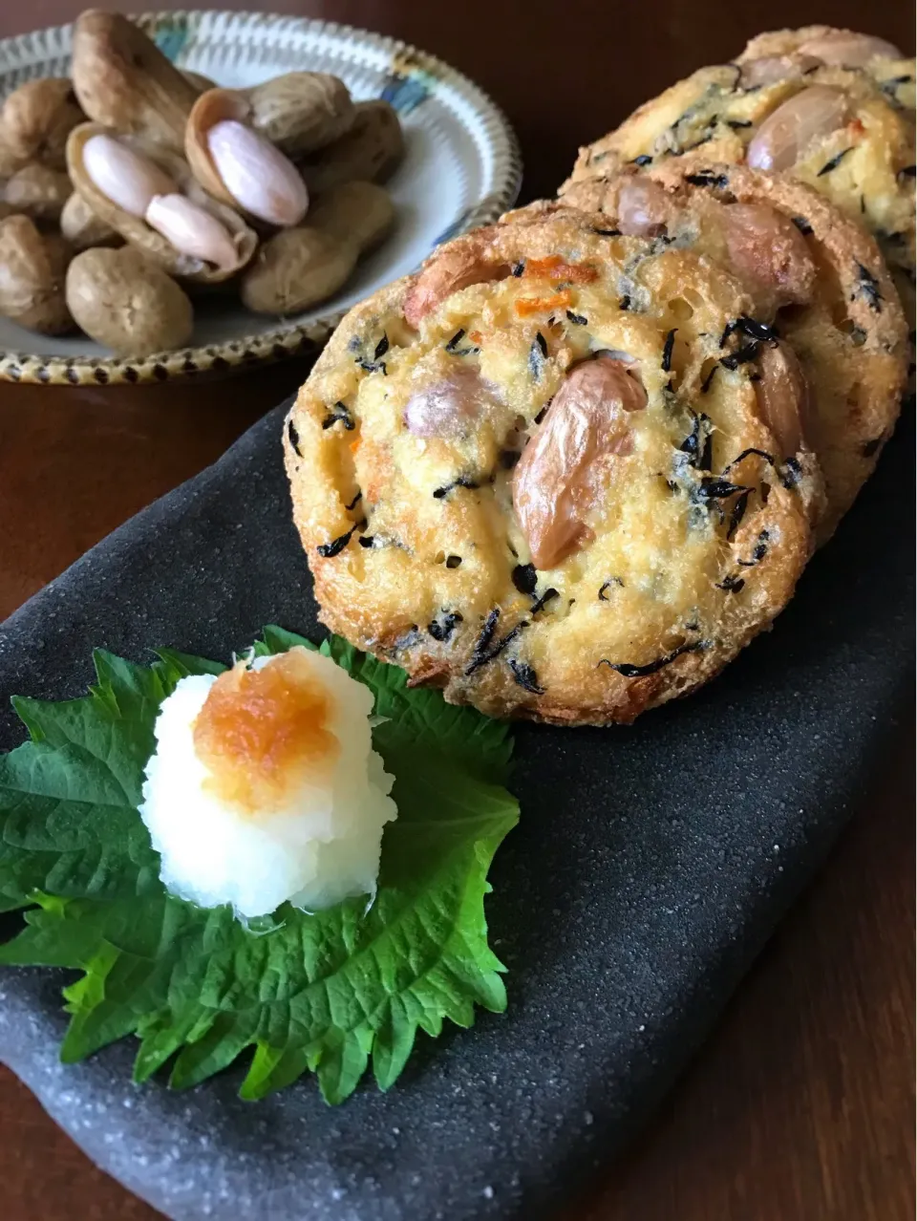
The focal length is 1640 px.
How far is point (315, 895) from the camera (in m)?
0.179
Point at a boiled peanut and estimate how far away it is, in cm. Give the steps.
Position in the image: (574, 458)
Edges: (532, 563), (613, 360)
Span in the image = √((613 − 532)² + (563 − 360)²) = 219 px
Real span ≈ 2.5 cm
Depth = focal length × real span / span in the image = 1640 × 2.5 / 219 = 18.7 cm
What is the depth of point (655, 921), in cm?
18.0
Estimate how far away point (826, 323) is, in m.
0.200
